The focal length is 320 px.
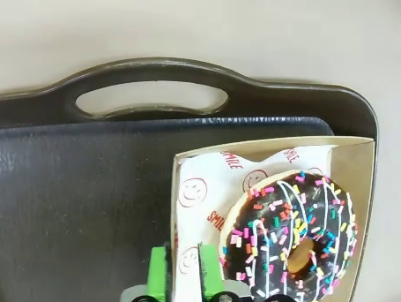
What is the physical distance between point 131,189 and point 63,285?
86mm

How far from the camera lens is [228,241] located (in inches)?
6.26

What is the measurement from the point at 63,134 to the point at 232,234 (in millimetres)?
112

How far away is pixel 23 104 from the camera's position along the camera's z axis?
0.507ft

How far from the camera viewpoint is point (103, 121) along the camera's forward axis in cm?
18.0

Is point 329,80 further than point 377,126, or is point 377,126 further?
point 329,80

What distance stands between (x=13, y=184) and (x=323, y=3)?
0.24m

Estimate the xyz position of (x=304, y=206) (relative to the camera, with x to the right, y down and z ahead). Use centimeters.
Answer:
(5.5, 2.9, 16.2)

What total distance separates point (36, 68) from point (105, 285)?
148 millimetres

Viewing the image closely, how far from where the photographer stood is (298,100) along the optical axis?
184 mm

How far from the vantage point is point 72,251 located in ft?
0.62

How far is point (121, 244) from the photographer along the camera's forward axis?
19.3 cm

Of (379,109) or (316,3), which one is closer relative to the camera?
(316,3)

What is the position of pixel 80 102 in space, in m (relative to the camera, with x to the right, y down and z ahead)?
(-0.069, -0.028, 0.175)

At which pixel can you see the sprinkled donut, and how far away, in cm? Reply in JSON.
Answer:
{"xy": [292, 236], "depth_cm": 16.1}

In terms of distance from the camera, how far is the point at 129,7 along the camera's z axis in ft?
0.57

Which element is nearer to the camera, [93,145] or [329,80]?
[93,145]

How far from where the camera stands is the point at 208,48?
0.612 feet

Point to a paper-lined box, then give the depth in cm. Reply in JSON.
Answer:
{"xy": [361, 217], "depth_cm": 18.5}
